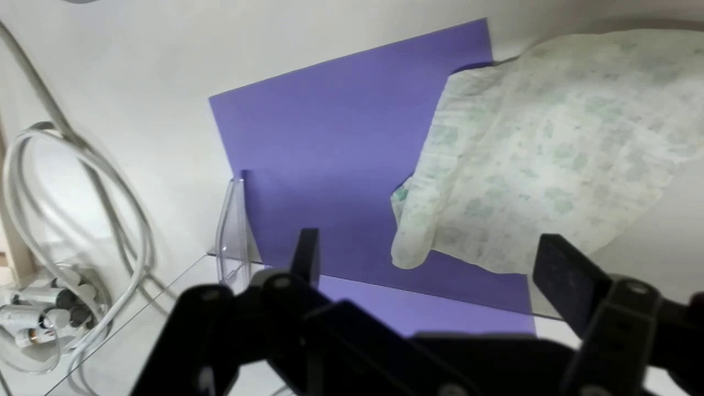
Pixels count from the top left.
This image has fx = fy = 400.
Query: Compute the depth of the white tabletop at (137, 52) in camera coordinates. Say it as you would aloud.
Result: thirty-nine centimetres
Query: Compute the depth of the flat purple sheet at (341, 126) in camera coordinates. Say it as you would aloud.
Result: thirty-seven centimetres
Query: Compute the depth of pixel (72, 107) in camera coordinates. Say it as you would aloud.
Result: forty-three centimetres
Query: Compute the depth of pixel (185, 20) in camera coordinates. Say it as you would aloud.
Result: thirty-seven centimetres
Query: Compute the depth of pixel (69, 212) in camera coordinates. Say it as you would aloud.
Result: forty-eight centimetres
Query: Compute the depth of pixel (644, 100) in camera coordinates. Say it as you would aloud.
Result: twenty-eight centimetres
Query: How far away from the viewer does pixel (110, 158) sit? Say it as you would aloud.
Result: forty-four centimetres
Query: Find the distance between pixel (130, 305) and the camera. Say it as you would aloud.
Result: fifty centimetres
